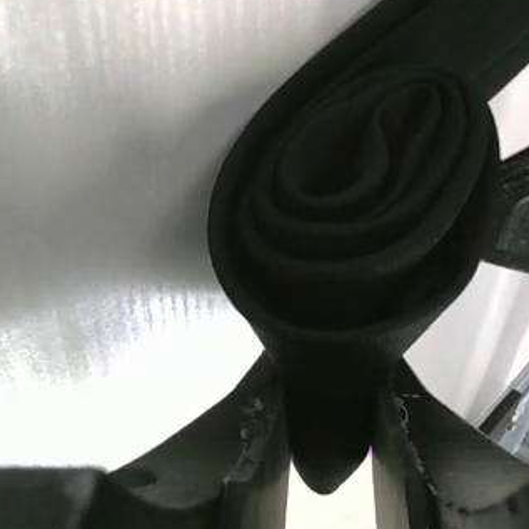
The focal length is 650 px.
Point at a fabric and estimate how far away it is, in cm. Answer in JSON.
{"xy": [352, 202], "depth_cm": 12.6}
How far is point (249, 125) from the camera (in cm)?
13.9
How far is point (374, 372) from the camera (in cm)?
11.7
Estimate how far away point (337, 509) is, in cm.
34.3
